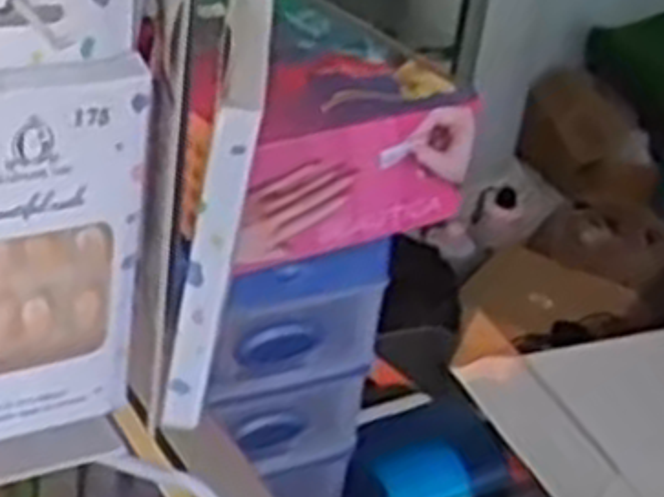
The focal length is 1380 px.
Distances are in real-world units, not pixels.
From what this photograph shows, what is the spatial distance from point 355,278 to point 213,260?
0.31 meters

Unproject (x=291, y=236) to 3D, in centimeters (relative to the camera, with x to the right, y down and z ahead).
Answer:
(-1.9, -0.5, 63.0)

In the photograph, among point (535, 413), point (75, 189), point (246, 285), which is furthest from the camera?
point (535, 413)

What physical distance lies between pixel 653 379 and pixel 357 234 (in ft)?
1.30

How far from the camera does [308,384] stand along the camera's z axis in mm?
724

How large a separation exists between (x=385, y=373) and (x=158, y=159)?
629 mm

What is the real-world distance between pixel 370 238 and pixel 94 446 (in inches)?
8.60

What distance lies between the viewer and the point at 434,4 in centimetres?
240.8

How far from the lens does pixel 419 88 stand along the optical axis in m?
0.67

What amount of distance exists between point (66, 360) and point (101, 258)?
3.6 cm

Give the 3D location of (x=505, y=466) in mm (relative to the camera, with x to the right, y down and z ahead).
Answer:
(104, 132, 855)

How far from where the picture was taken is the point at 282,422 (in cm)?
72.7

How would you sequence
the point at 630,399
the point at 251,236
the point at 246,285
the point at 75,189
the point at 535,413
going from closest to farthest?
1. the point at 75,189
2. the point at 251,236
3. the point at 246,285
4. the point at 535,413
5. the point at 630,399

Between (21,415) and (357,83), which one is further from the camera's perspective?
(357,83)

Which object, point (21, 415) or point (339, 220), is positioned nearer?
point (21, 415)

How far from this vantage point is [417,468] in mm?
817

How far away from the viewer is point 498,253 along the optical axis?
2534 mm

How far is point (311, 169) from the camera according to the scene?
613mm

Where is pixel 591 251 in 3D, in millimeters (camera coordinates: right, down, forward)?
(452, 4, 2480)

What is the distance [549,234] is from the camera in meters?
2.51

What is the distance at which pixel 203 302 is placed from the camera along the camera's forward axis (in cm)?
40.0

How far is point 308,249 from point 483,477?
0.26 m
